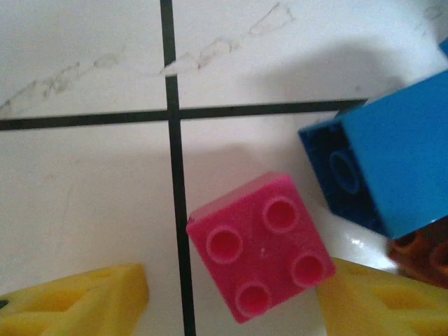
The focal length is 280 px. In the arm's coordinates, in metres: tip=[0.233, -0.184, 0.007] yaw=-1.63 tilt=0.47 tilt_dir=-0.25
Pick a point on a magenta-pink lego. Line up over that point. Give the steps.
Magenta-pink lego: at (260, 246)
Spot straight below the gripper: (226, 270)
Error right in the image ≈ 0.006 m
Error up in the image ≈ 0.014 m
Image right, in the arm's axes = (cos(yaw), sin(yaw)) = (cos(-1.63), sin(-1.63)) = (-0.059, -0.998)
Image up, in the arm's axes = (-sin(yaw), cos(yaw)) = (0.998, -0.059)
Move = error right × image right + error up × image up = 0.006 × (-0.059, -0.998) + 0.014 × (0.998, -0.059) = (0.014, -0.007) m
Goal = tip + move = (0.233, -0.184) + (0.014, -0.007) = (0.247, -0.191) m
Distance to move = √(0.014² + (-0.007)²) = 0.016 m
Already lined up (within 0.02 m)? 0.016 < 0.02, so yes
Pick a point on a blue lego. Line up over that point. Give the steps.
Blue lego: at (399, 161)
Spot straight below the gripper: (226, 270)
Error right in the image ≈ 0.037 m
Error up in the image ≈ 0.036 m
Image right, in the arm's axes = (cos(yaw), sin(yaw)) = (cos(-1.63), sin(-1.63)) = (-0.059, -0.998)
Image up, in the arm's axes = (-sin(yaw), cos(yaw)) = (0.998, -0.059)
Move = error right × image right + error up × image up = 0.037 × (-0.059, -0.998) + 0.036 × (0.998, -0.059) = (0.034, -0.039) m
Goal = tip + move = (0.233, -0.184) + (0.034, -0.039) = (0.267, -0.223) m
Distance to move = √(0.034² + (-0.039)²) = 0.052 m
Already lined up (within 0.02 m)? 0.052 ≥ 0.02, so no
